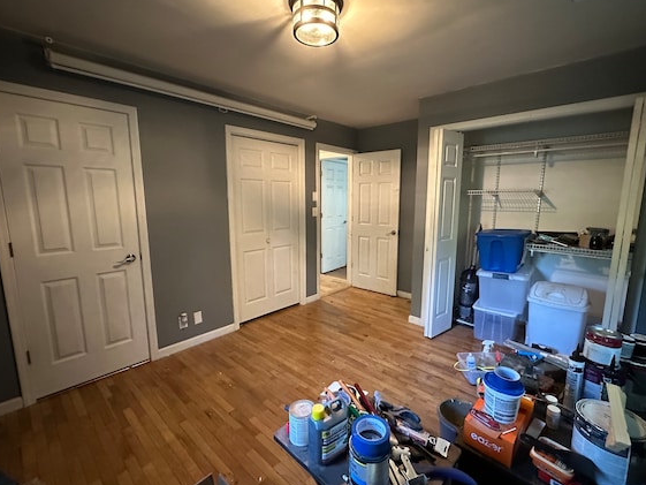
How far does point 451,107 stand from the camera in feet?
9.11

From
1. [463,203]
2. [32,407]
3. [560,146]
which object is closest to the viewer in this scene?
[32,407]

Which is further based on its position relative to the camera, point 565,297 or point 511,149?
point 511,149

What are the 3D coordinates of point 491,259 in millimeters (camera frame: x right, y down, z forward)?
(1589, 160, 2704)

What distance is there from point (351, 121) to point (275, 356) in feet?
10.0

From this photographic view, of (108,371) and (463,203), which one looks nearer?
(108,371)

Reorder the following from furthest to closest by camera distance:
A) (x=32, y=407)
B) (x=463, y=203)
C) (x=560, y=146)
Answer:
(x=463, y=203) > (x=560, y=146) > (x=32, y=407)

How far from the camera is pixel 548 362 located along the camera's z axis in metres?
1.28

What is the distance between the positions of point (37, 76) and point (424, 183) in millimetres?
3154

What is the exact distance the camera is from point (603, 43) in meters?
1.85

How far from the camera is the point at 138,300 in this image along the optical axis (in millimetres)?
2538

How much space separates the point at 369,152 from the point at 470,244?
74.9 inches

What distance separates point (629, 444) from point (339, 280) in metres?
4.39

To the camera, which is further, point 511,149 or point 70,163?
point 511,149

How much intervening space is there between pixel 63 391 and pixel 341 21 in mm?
3150

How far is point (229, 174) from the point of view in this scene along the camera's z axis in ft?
9.83

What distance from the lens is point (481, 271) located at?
2.79m

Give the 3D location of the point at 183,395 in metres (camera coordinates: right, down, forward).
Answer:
(-1.00, 1.11, 2.19)

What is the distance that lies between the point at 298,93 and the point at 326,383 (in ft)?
8.64

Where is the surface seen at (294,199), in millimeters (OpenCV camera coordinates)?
(-342, -528, 3642)

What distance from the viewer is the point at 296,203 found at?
3672 mm

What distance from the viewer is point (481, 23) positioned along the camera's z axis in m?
1.66

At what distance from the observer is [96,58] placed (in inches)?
86.7
